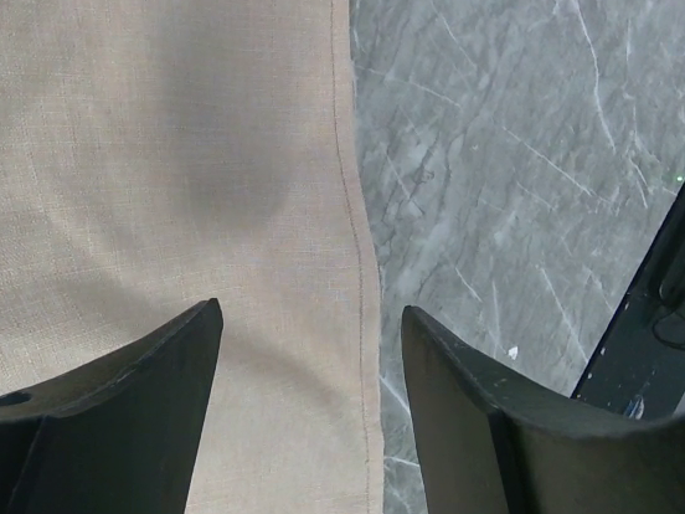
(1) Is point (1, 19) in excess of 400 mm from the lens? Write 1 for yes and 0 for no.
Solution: 0
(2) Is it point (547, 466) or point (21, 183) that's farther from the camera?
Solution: Looks like point (21, 183).
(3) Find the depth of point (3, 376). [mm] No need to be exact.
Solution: About 200 mm.
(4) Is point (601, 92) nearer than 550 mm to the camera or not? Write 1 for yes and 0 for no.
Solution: 1
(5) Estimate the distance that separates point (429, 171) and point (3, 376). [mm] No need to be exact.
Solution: That's roughly 226 mm.
